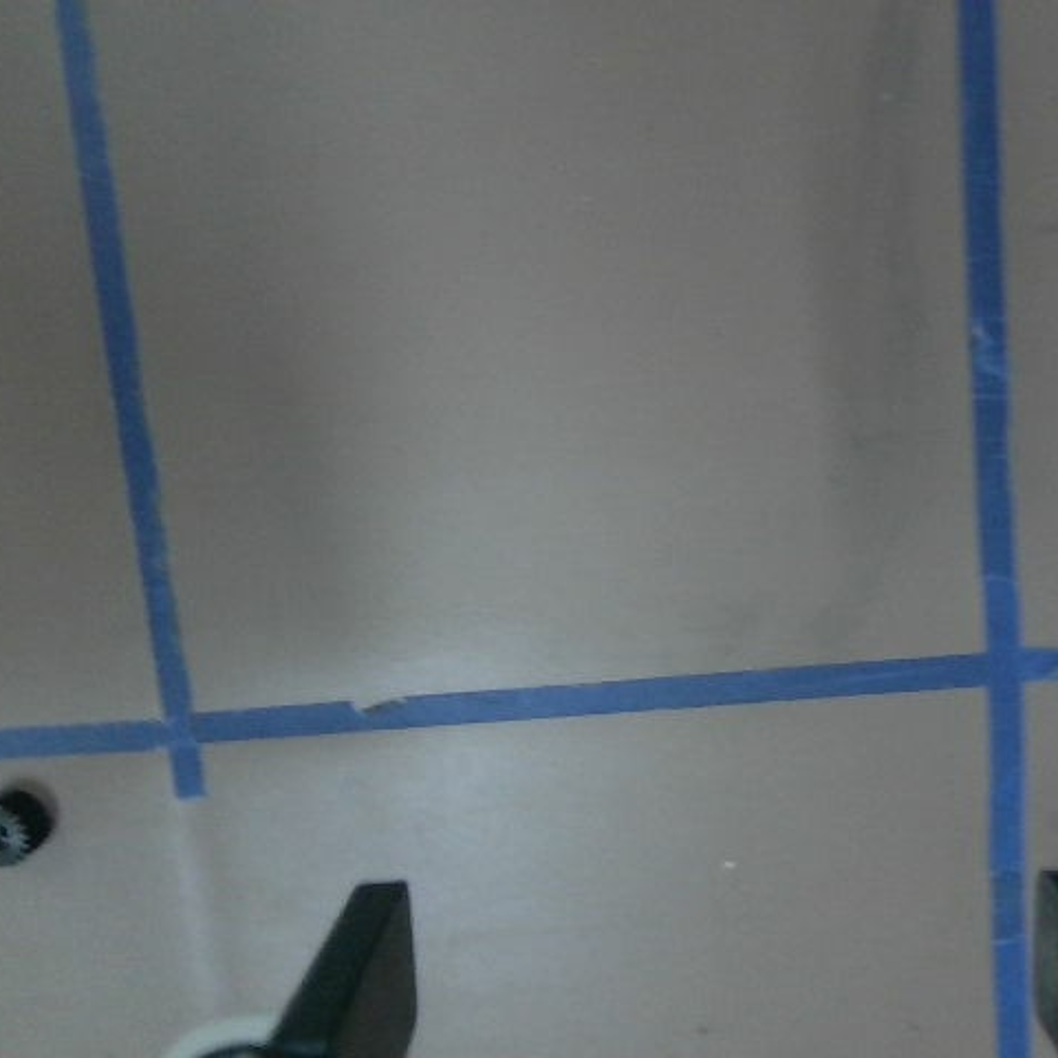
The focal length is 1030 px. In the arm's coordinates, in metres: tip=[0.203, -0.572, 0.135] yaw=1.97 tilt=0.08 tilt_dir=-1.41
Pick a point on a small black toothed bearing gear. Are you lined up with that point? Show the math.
Small black toothed bearing gear: at (12, 825)
Going straight down, the gripper lands at: (720, 681)
Gap right in the picture: about -0.220 m
Gap up in the picture: about -0.045 m
Picture right, in the arm's axes = (cos(yaw), sin(yaw)) = (cos(1.97), sin(1.97)) = (-0.389, 0.921)
Picture up, in the arm's axes = (-sin(yaw), cos(yaw)) = (-0.921, -0.389)
Move = gap right * picture right + gap up * picture up = -0.220 * (-0.389, 0.921) + (-0.045) * (-0.921, -0.389) = (0.127, -0.185) m
New position = tip + move = (0.203, -0.572) + (0.127, -0.185) = (0.330, -0.757) m
Length of the move = sqrt(0.127^2 + (-0.185)^2) = 0.224 m
Lined up (within 0.02 m)? 0.224 >= 0.02, so no
